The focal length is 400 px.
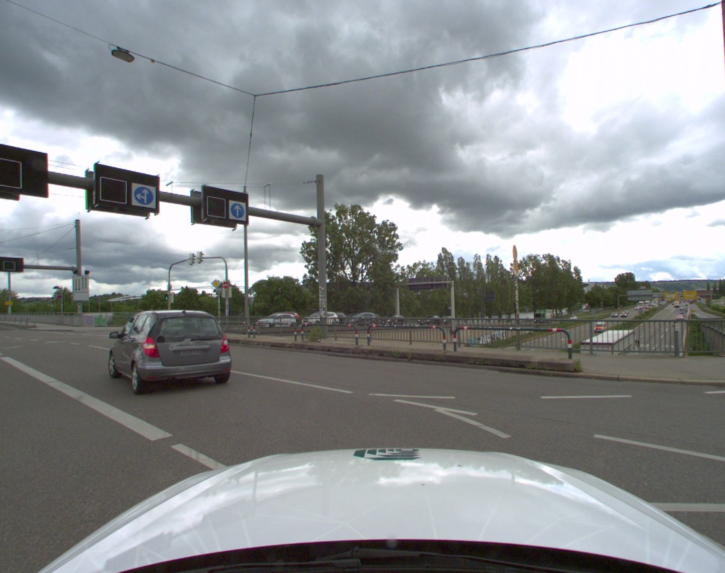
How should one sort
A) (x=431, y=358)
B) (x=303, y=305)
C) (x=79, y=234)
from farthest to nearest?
(x=303, y=305)
(x=79, y=234)
(x=431, y=358)

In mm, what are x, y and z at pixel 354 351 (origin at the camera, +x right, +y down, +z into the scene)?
(-244, 2150, 13162)

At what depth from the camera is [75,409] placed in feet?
22.0

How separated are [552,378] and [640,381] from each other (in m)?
1.59

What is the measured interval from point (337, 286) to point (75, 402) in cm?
6407

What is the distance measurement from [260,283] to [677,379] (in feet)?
166

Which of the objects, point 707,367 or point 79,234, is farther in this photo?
point 79,234

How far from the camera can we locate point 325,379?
344 inches

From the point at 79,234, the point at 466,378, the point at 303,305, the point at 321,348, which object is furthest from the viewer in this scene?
the point at 303,305

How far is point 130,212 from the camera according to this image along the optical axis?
43.8 feet

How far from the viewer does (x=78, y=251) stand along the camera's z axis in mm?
39867

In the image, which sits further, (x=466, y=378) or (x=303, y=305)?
(x=303, y=305)

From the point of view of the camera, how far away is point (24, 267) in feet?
121

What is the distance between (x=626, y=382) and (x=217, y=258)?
30850 mm

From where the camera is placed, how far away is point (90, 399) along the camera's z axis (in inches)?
295

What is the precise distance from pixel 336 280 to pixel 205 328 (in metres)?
51.9

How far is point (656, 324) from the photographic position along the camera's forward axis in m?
10.5

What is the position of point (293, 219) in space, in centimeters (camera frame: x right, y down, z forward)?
(-310, -297, 1816)

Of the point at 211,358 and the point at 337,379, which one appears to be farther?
the point at 337,379

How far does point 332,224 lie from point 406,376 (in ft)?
194

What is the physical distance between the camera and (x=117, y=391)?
817 cm

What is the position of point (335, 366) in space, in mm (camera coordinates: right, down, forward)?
(-723, 2174, 10978)

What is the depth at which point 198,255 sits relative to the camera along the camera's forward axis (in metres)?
35.5
